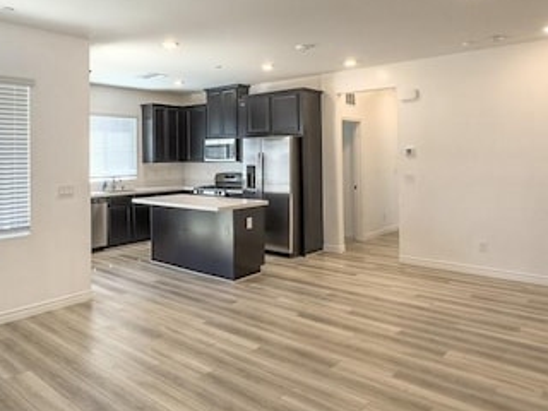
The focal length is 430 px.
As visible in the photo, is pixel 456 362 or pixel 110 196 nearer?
pixel 456 362

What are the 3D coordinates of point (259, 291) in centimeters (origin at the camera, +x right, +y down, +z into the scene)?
(-22, 90, 490)

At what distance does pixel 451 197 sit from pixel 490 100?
1280 mm

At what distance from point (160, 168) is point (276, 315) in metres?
4.87

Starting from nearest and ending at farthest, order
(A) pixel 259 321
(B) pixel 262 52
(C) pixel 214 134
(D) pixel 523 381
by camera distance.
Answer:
(D) pixel 523 381 → (A) pixel 259 321 → (B) pixel 262 52 → (C) pixel 214 134

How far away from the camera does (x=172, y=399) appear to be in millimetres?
2713

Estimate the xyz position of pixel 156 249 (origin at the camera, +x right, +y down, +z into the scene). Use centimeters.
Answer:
(-169, 59, 596)

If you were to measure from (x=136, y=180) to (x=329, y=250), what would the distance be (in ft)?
11.8

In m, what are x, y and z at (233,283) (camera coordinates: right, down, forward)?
(-0.53, 0.87, 5.19)

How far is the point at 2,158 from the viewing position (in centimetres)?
355

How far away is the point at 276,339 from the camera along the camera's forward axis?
12.1ft

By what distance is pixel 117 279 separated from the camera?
5.08m

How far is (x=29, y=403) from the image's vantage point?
2.52 meters

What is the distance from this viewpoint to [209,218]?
5393 millimetres

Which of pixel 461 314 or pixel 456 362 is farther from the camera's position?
pixel 461 314

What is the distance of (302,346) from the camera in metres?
3.58

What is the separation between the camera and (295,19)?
3.91 meters

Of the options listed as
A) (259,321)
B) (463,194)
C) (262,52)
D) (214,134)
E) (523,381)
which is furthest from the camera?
(214,134)

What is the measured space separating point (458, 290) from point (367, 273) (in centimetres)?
101

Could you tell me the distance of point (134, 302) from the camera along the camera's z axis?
4.35 m

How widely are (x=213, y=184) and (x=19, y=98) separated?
480 centimetres

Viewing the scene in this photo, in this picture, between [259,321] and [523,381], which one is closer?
[523,381]

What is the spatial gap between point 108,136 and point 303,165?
135 inches
